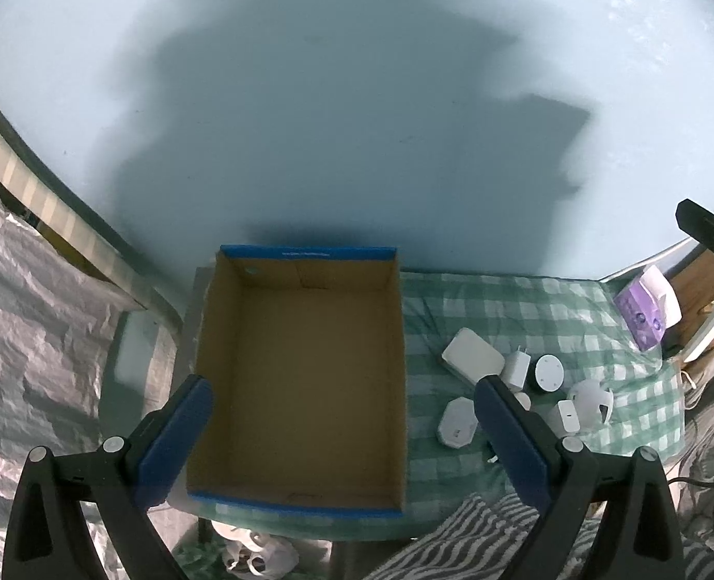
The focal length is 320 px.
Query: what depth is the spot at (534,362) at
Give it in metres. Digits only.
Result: 0.433
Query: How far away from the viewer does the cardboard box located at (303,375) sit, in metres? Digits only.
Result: 0.416
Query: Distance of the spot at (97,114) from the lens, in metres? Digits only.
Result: 0.219
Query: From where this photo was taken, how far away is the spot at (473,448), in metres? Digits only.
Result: 0.377
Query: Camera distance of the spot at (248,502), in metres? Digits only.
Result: 0.260
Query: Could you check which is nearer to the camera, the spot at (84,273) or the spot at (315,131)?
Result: spot at (315,131)
